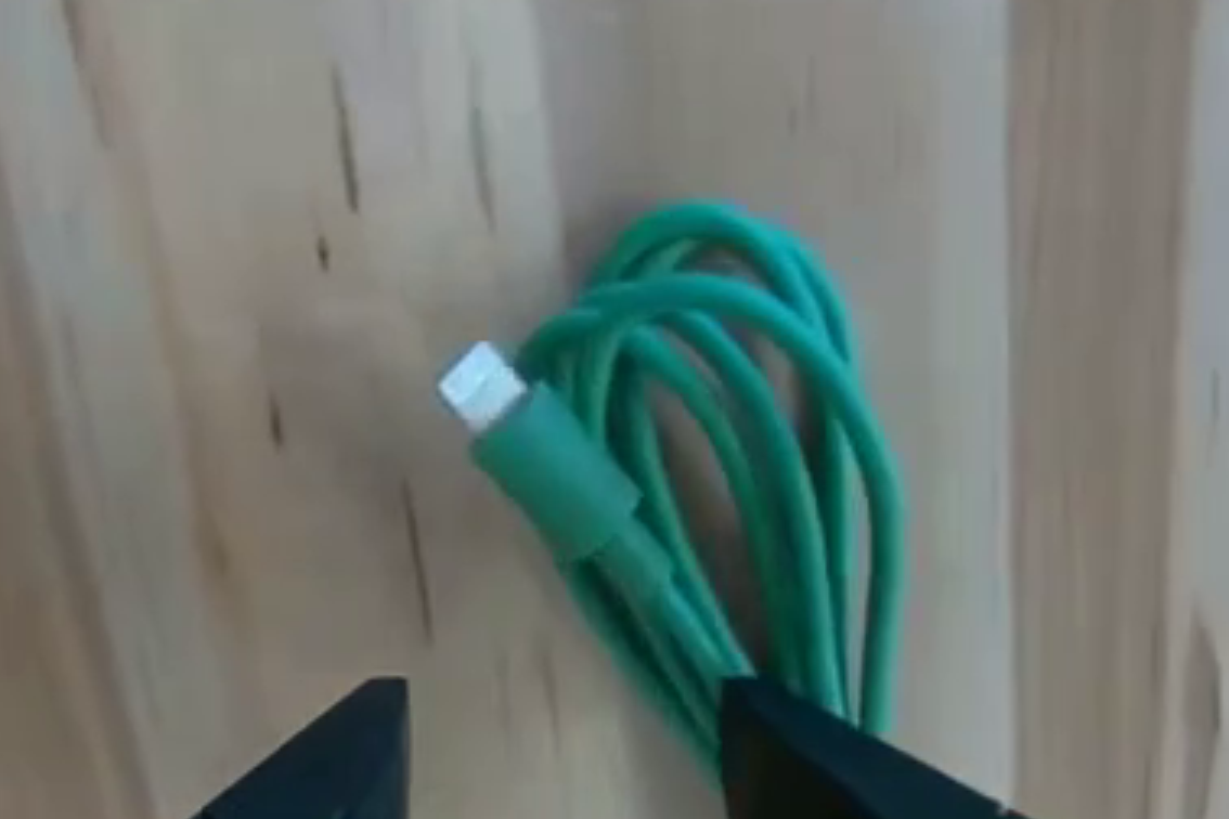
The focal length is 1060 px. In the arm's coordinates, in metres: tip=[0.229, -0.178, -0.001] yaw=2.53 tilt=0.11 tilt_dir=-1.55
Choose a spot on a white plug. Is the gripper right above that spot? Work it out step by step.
White plug: pixel (479, 381)
Going straight down, the gripper lands at: (578, 662)
Gap right in the image: about -0.011 m
Gap up in the image: about 0.034 m
Image right, in the arm's axes = (cos(yaw), sin(yaw)) = (cos(2.53), sin(2.53)) = (-0.819, 0.574)
Image up, in the arm's axes = (-sin(yaw), cos(yaw)) = (-0.574, -0.819)
Move = gap right * image right + gap up * image up = -0.011 * (-0.819, 0.574) + 0.034 * (-0.574, -0.819) = (-0.011, -0.034) m
Target = tip + move = (0.229, -0.178) + (-0.011, -0.034) = (0.218, -0.212) m
Length of the move = sqrt((-0.011)^2 + (-0.034)^2) = 0.036 m
Lined up (within 0.02 m)? 0.036 >= 0.02, so no
